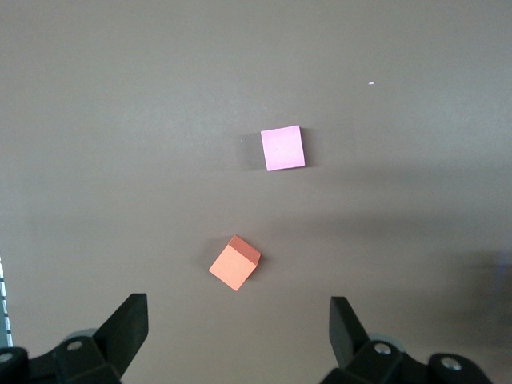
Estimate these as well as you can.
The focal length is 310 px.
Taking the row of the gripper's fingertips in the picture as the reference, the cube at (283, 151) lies above it.
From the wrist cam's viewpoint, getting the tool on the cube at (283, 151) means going up.
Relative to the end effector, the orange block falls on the left.
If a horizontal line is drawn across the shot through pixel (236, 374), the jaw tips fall above it.
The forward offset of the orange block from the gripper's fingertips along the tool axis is 13.7 inches.
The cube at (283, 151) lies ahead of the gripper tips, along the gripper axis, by 12.9 inches.
